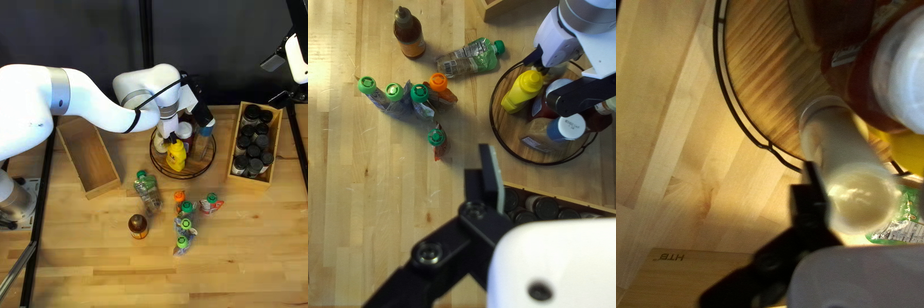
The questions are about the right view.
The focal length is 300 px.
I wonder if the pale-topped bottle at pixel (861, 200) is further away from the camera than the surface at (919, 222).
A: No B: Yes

A

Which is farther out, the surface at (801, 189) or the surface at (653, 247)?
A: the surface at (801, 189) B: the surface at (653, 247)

B

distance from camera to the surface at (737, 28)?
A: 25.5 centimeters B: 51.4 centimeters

A

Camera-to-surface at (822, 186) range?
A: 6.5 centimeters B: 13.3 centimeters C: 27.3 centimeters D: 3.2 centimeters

B

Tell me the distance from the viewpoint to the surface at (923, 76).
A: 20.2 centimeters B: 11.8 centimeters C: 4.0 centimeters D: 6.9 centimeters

B

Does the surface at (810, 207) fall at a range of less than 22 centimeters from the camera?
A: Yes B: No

A

